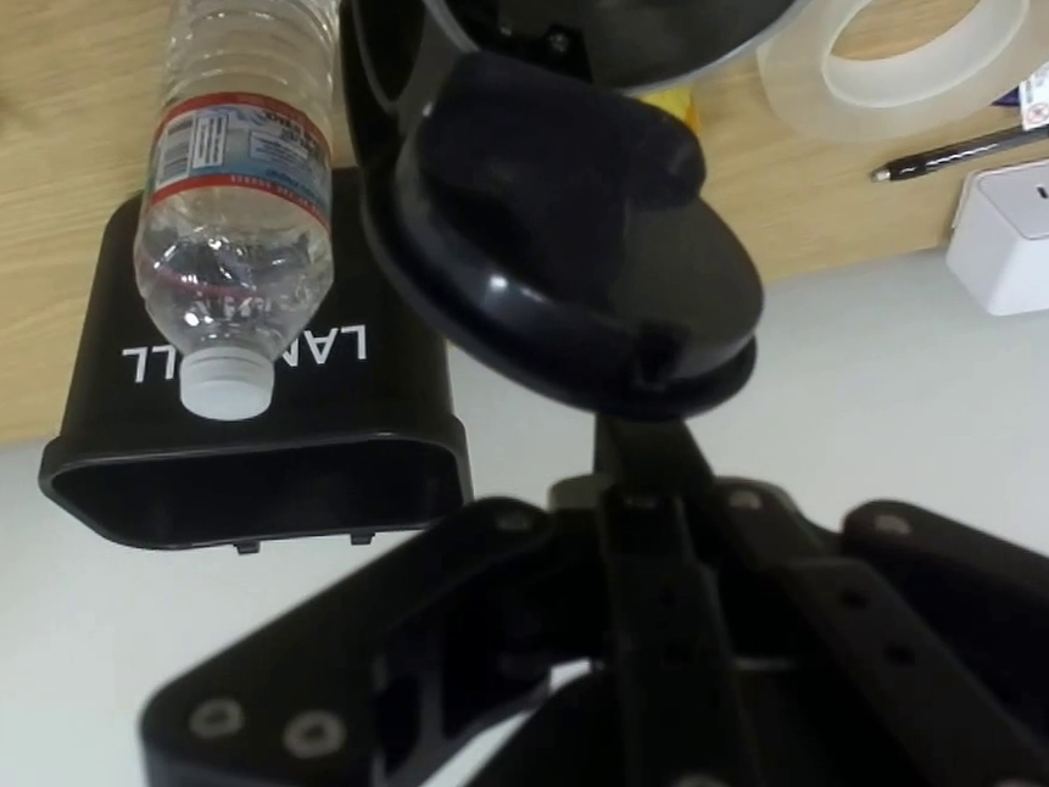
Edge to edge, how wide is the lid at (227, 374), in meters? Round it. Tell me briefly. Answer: To grasp the lid at (227, 374), the gripper must open about 0.03 m.
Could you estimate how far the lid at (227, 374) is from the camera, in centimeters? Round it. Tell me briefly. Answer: The z-distance from the camera to the lid at (227, 374) is 28 cm.
